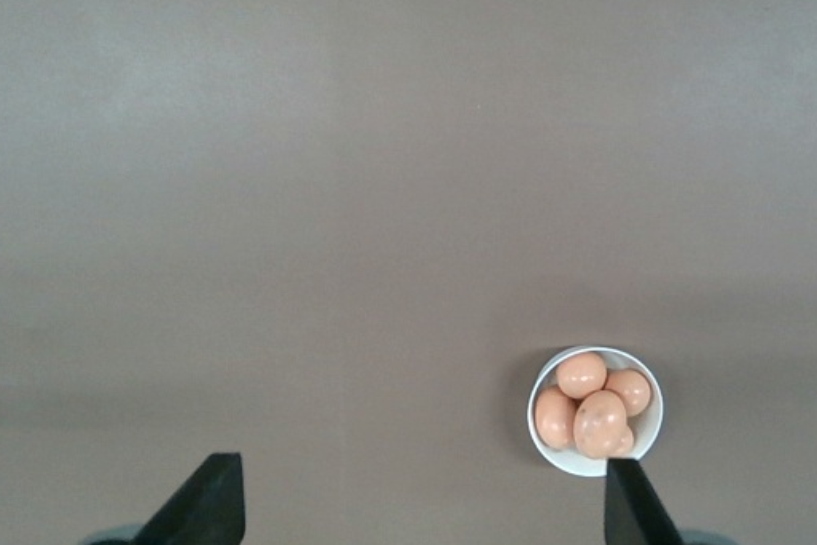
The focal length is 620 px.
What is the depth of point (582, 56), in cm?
54.0
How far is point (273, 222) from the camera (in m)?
0.552
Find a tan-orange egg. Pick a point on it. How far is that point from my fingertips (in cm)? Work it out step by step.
Where the fingertips would meet: at (429, 470), depth: about 16.4 cm
Tan-orange egg: at (599, 426), depth: about 51.0 cm
Ahead = object depth - fingertip depth = 51.0 - 16.4 = 34.6 cm
Right of the fingertips: about 11.8 cm
Down from the fingertips: about 8.9 cm
Total distance = sqrt(ahead^2 + right^2 + down^2) = sqrt(34.6^2 + 11.8^2 + 8.9^2) = 37.6 cm
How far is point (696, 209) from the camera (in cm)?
56.0
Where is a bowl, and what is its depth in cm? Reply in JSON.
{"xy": [645, 426], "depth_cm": 55.1}
